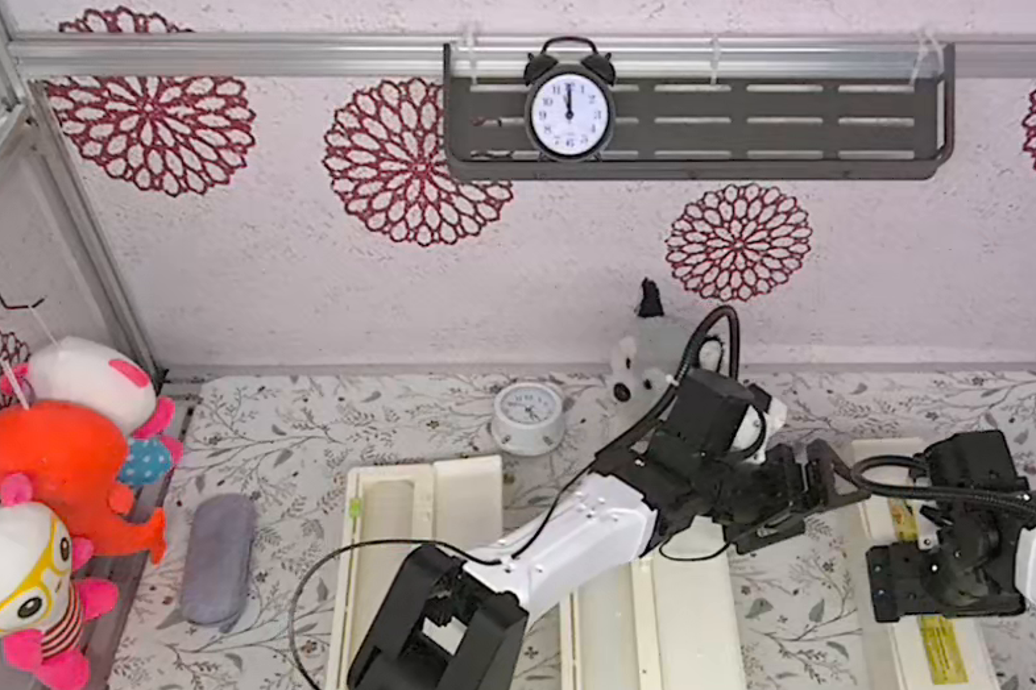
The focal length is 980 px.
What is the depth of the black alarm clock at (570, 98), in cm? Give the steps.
Edge pixels: (570, 34), (570, 161)
Actual size ≈ 12.1 cm
Size in pixels = 161 - 34 = 127 px
Depth = focal length * actual size / size in pixels = 980 * 12.1 / 127 = 93.4 cm
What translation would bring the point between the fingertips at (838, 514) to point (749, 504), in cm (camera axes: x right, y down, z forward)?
-10.0, -1.2, -7.1
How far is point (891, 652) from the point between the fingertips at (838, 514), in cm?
14.2
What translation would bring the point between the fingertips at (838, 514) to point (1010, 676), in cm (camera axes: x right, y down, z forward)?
17.6, 16.2, 2.1
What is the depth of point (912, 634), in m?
0.885
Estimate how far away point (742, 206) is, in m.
1.115
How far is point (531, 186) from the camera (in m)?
1.100
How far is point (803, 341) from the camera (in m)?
1.270
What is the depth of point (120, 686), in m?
0.968
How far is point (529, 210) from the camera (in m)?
1.118
